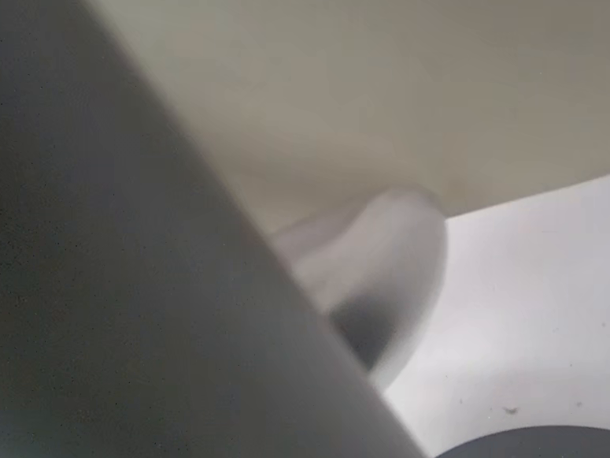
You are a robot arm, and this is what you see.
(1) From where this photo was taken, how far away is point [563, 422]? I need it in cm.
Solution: Approximately 16.5 centimeters.
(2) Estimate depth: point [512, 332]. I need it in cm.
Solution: Approximately 18.7 centimeters.
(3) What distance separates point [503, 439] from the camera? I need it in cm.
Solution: Approximately 16.9 centimeters.
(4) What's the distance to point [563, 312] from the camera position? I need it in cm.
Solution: Approximately 18.5 centimeters.
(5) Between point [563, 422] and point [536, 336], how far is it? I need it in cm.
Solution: Approximately 2.7 centimeters.
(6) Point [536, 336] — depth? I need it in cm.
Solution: Approximately 18.3 centimeters.
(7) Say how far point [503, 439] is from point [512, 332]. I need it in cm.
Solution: Approximately 3.4 centimeters.
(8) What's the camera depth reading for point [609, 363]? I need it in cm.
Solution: Approximately 16.9 centimeters.
